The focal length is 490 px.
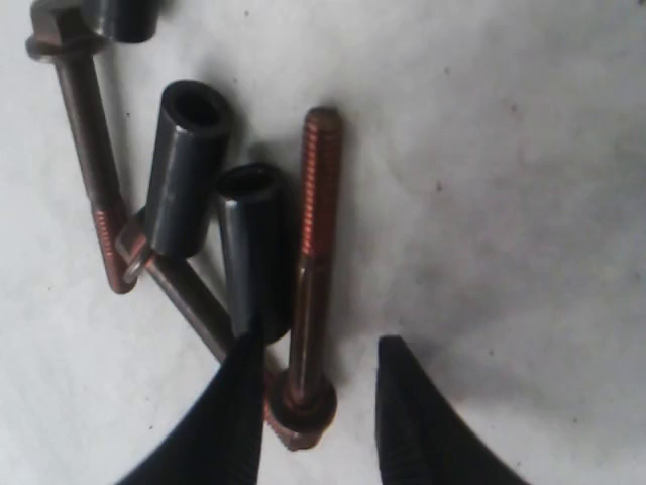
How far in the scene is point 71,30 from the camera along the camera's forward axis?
10.6 centimetres

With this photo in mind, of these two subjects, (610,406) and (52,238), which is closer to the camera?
(610,406)

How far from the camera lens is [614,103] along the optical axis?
3.02 inches

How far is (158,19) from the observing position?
0.346ft

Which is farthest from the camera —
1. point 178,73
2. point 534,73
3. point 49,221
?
point 49,221

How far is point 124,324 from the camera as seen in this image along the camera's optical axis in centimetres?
16.3

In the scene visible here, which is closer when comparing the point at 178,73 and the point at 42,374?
the point at 178,73

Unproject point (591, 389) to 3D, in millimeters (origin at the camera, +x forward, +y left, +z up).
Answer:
(101, -53, -34)

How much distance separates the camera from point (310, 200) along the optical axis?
97 millimetres

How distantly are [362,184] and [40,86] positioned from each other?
0.092 metres

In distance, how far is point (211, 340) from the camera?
0.422 ft

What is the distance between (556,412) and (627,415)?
0.043 ft

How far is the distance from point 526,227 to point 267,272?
5.1 cm

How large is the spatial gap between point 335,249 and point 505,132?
0.147 feet

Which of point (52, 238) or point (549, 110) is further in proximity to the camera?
point (52, 238)

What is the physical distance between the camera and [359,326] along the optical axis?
120mm

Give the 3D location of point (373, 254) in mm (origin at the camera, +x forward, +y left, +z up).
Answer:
(109, -10, -7)

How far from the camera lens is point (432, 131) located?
91mm

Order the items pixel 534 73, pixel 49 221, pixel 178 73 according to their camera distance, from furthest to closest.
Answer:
pixel 49 221 > pixel 178 73 > pixel 534 73

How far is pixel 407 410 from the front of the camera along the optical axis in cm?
9.0

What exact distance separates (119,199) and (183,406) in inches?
3.13

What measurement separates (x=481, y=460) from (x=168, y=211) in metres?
0.074

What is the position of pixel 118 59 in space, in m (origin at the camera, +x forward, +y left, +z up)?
(0.116, 0.048, 0.037)
